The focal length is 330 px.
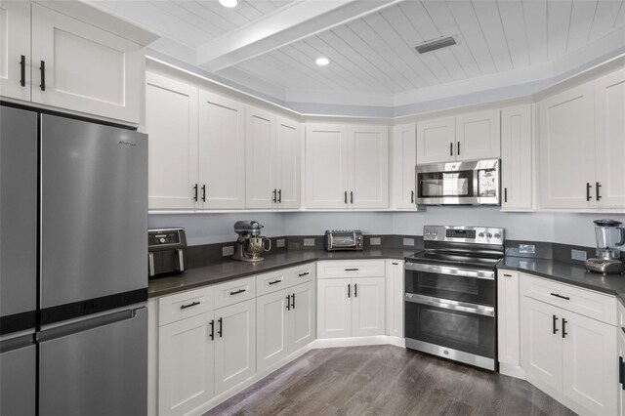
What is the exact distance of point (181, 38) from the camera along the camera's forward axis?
2719 millimetres

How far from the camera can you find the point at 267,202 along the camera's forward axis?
126 inches

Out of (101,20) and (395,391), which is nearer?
(101,20)

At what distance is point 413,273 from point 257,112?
2.15m

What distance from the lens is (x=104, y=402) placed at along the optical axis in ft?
5.52

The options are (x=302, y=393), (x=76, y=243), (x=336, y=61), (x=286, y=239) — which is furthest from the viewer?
(x=286, y=239)

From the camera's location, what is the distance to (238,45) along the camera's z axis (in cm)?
258

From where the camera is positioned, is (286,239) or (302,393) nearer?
(302,393)

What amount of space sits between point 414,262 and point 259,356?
1.69 m

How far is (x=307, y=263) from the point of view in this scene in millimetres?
3227

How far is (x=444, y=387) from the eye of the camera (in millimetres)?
2695

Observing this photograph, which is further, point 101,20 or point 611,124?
point 611,124

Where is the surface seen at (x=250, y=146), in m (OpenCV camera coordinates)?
(-0.56, -0.55, 3.02)

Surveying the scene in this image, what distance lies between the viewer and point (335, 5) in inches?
79.7

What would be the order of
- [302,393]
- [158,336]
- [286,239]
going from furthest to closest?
1. [286,239]
2. [302,393]
3. [158,336]

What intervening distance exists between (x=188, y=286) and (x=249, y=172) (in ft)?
3.96

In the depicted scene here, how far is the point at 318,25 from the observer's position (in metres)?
2.26

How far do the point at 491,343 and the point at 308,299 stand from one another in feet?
5.41

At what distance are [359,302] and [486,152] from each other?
6.36 feet

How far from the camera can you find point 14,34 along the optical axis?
1.43m

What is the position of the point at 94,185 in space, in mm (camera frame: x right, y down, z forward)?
(-1068, -112, 1639)

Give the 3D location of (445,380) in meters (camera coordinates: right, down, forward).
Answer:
(1.11, 1.44, 2.80)

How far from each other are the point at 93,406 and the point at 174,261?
97 centimetres
